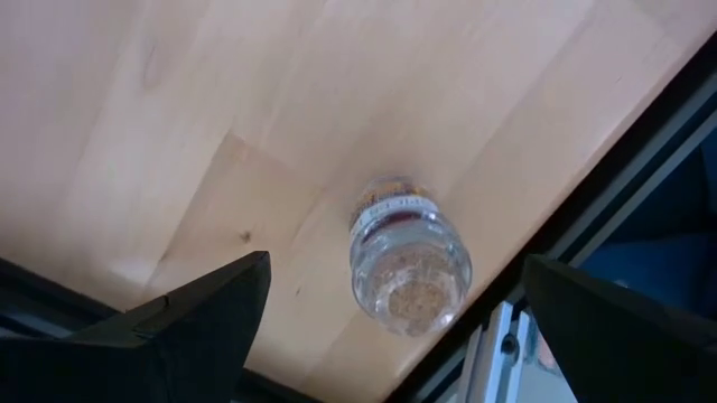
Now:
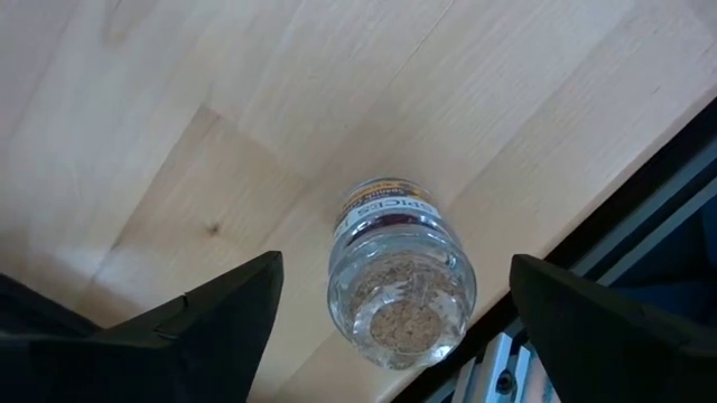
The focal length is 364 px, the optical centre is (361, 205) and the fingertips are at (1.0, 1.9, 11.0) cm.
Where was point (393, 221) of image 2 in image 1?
[399, 218]
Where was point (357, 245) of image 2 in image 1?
[372, 241]
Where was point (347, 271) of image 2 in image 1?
[366, 262]
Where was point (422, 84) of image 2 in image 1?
[417, 89]
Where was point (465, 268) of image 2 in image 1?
[461, 251]
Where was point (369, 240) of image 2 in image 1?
[381, 235]
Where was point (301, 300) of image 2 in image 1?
[327, 289]
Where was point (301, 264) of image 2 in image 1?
[324, 259]
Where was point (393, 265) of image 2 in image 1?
[403, 254]
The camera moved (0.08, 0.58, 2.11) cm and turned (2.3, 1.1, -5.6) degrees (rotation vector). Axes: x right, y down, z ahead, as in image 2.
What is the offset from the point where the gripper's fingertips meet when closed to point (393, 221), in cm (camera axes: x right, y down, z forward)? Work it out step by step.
Match in image 1: (399, 218)
Lens distortion: small
With the camera's turn undone = (399, 218) rotated by (-2.3, -1.1, 5.6) degrees = (390, 236)
Disparity in y = 236 - 221 = 15 px
Pixels from centre = 236 - 205 = 31 px
Depth = (focal length * move down - pixels from centre * move ahead) / disparity = (364 * 0.58 - 31 * 2.11) / 15 = (211.12 - 65.41) / 15 = 145.71 / 15 = 9.7 cm
Right of the camera = (x - centre x) * depth / focal length = (393 - 361) * 9.7 / 364 = 0.9 cm
Down from the camera = (y - centre y) * depth / focal length = (221 - 205) * 9.7 / 364 = 0.4 cm
Offset = (right, down, depth) - fingertips = (0.9, 0.4, 9.7) - (1.0, 1.9, 11.0) = (-0.1, -1.5, -1.3) cm
Between the fingers? no
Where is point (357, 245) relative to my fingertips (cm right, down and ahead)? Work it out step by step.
Match in image 1: (372, 241)
Lens distortion: small, but the shift is too small to rely on once the turn is undone
Depth: about 9.5 cm
Right of the camera = (x - centre x) * depth / focal length = (357 - 361) * 9.5 / 364 = -0.1 cm
Down from the camera = (y - centre y) * depth / focal length = (245 - 205) * 9.5 / 364 = 1.0 cm
Offset = (right, down, depth) - fingertips = (-0.1, 1.0, 9.5) - (1.0, 1.9, 11.0) = (-1.1, -0.9, -1.5) cm
Between the fingers? maybe
